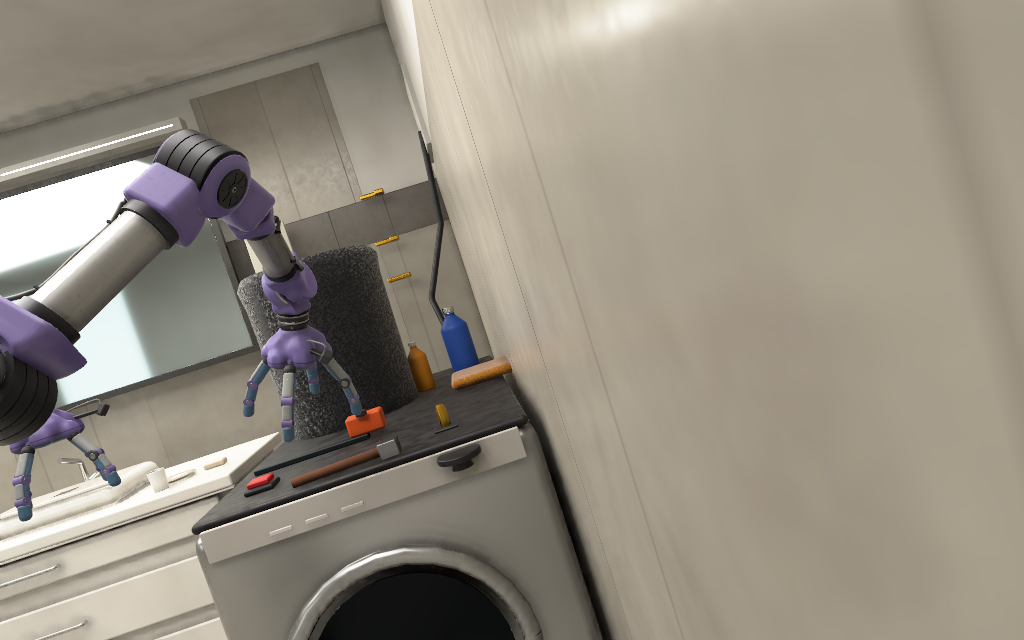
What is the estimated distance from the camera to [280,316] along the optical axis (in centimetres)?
133.1

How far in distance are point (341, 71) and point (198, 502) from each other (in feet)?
7.365

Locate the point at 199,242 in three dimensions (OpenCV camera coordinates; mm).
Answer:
(-1567, -389, 3433)

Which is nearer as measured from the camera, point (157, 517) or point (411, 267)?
point (157, 517)

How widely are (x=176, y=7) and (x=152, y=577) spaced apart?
7.472 feet

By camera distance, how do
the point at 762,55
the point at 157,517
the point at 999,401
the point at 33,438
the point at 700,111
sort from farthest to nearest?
the point at 157,517 > the point at 33,438 > the point at 700,111 > the point at 762,55 > the point at 999,401

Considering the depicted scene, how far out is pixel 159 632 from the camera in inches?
105.27

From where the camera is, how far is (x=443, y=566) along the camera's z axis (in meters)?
1.496

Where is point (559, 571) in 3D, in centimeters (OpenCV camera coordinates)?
(10.8, 57.3, 155.9)

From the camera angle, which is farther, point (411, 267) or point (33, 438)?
point (411, 267)

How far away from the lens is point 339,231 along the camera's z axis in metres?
3.626

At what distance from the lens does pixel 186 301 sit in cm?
344.1

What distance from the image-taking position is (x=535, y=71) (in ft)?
1.602

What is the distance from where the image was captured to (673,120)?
27.3 cm

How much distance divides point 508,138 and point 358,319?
5.104 feet

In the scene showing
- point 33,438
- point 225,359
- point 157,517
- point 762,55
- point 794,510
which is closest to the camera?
point 762,55

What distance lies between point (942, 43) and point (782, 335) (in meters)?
0.122

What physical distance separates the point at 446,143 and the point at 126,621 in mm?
2251

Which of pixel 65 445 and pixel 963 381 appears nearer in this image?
pixel 963 381

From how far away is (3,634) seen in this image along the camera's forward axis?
2.597 m

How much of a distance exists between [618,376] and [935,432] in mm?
373

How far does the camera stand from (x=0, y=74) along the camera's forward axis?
2.888 meters

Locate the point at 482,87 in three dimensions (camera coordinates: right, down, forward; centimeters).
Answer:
(-3.4, -26.6, 78.3)
